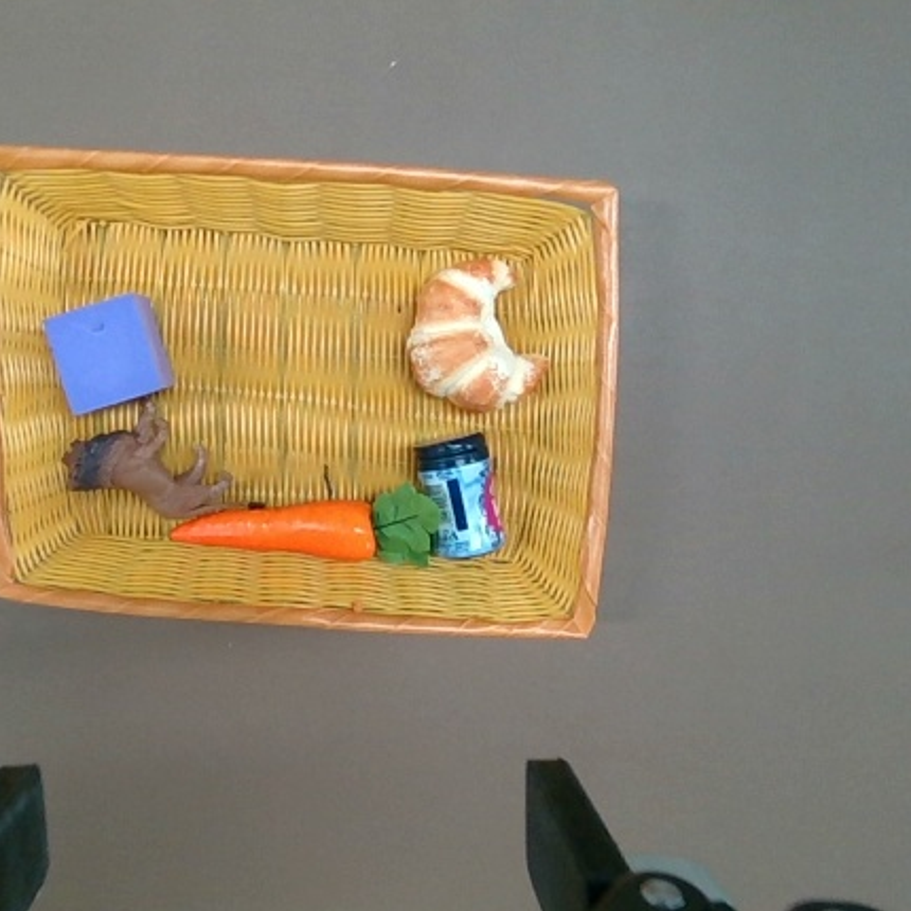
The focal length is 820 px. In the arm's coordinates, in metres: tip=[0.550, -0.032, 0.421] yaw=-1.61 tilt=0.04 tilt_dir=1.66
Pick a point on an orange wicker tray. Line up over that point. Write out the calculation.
Orange wicker tray: at (282, 270)
Going straight down, the gripper lands at: (343, 489)
Offset right in the image ≈ -0.040 m
Offset up in the image ≈ 0.152 m
Image right, in the arm's axes = (cos(yaw), sin(yaw)) = (cos(-1.61), sin(-1.61)) = (-0.039, -0.999)
Image up, in the arm's axes = (-sin(yaw), cos(yaw)) = (0.999, -0.039)
Move = offset right × image right + offset up × image up = -0.040 × (-0.039, -0.999) + 0.152 × (0.999, -0.039) = (0.153, 0.034) m
Target = tip + move = (0.550, -0.032) + (0.153, 0.034) = (0.703, 0.002) m
Length of the move = √(0.153² + 0.034²) = 0.157 m
Lined up to begin with (within 0.02 m)? 0.157 ≥ 0.02, so no
